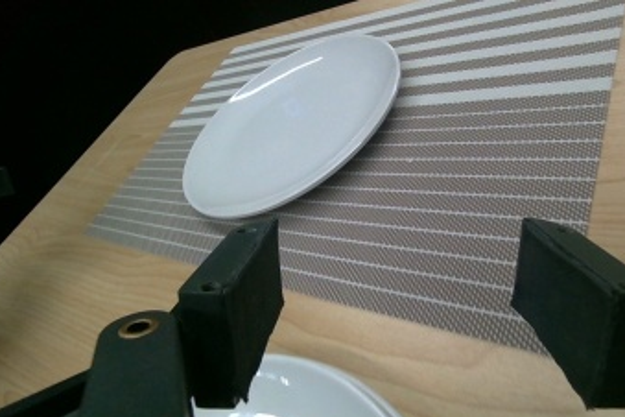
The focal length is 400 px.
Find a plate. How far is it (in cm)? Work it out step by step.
Pixel: (299, 119)
Endpoints: (188, 200), (395, 52)
Span in pixels = sqrt((395 - 188)^2 + (200 - 52)^2) = 254 px
Actual span ≈ 19.5 cm
Depth = focal length * actual span / span in pixels = 400 * 19.5 / 254 = 30.7 cm
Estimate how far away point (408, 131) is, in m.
0.271
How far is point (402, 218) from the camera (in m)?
0.229
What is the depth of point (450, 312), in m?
0.184
